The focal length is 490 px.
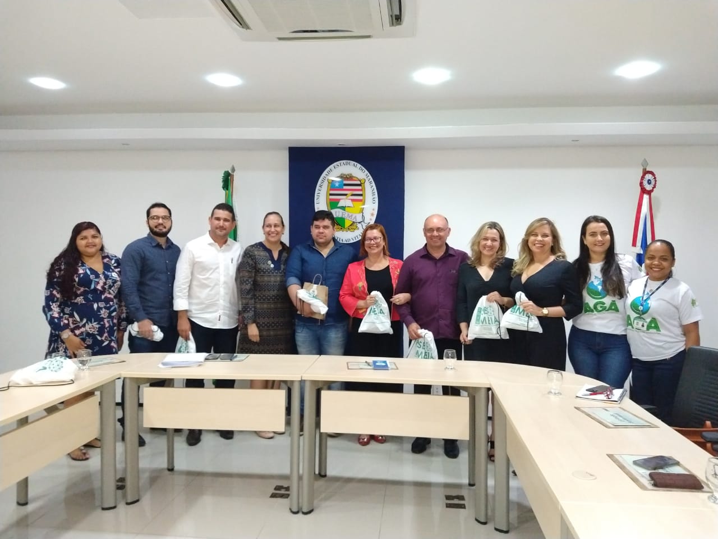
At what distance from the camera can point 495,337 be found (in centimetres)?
316

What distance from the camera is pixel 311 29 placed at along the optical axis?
243cm

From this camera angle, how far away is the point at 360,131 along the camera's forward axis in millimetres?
4125

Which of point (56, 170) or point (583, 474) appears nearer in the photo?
point (583, 474)

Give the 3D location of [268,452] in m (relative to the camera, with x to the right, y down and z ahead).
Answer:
(-0.65, 1.31, 3.50)

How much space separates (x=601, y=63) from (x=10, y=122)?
4982mm

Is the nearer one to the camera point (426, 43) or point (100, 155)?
point (426, 43)

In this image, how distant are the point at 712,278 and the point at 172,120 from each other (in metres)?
4.99

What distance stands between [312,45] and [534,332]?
7.38 feet

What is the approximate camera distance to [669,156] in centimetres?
428

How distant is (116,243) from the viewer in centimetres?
475

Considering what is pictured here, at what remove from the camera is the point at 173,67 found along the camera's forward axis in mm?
3350

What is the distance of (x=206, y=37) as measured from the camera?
2.87 metres

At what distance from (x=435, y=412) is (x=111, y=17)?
2735mm

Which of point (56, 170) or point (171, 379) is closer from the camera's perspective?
point (171, 379)

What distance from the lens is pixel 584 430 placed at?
5.90ft

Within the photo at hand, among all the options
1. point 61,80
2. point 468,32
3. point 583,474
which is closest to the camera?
point 583,474

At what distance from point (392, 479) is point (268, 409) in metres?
0.98

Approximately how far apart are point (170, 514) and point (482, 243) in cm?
246

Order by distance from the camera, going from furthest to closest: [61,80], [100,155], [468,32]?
1. [100,155]
2. [61,80]
3. [468,32]

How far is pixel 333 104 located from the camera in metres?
4.14

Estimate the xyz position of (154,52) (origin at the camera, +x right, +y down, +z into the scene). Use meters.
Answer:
(-1.30, -1.38, 3.10)

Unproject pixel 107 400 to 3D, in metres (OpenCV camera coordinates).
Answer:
(-1.34, 0.70, 2.61)
